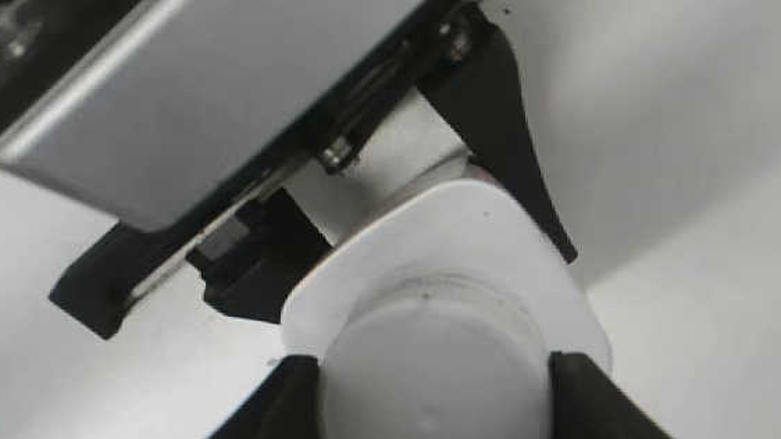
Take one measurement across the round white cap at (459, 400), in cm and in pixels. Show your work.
Actual span ≈ 3.6 cm
Edges: (320, 400), (549, 400)
Span in pixels = 549 - 320 = 229 px
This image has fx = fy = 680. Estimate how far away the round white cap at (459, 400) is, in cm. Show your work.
Distance from the camera = focal length × actual span / span in pixels = 680 × 3.6 / 229 = 10.7 cm
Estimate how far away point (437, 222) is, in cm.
12.5
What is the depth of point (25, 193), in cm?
24.9
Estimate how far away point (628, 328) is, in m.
0.23
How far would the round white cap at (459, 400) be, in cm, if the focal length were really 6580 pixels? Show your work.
Distance from the camera = focal length × actual span / span in pixels = 6580 × 3.6 / 229 = 103.4 cm
